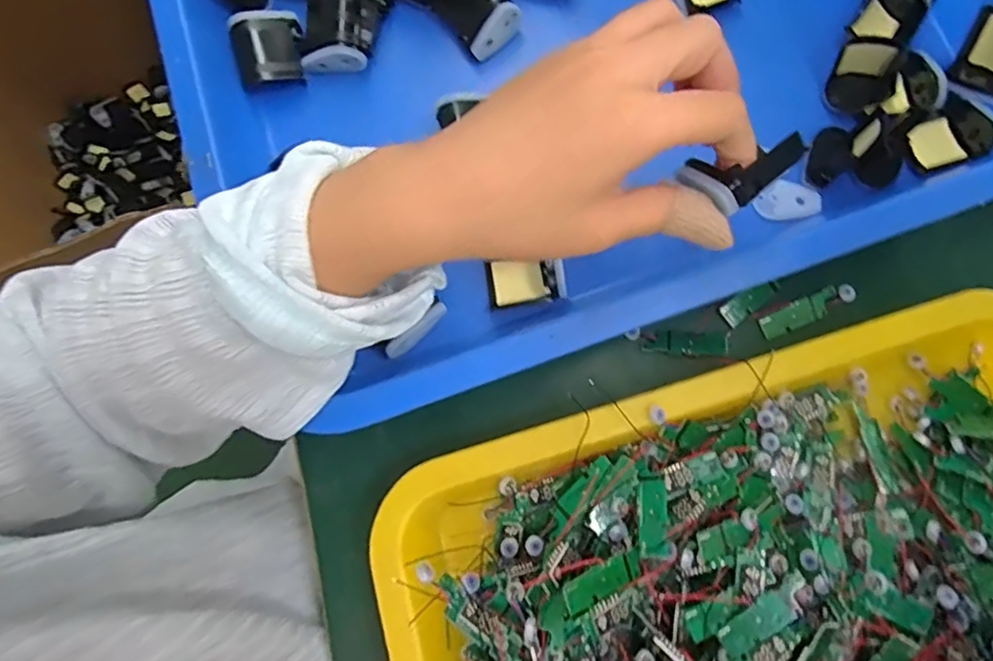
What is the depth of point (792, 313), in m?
0.303
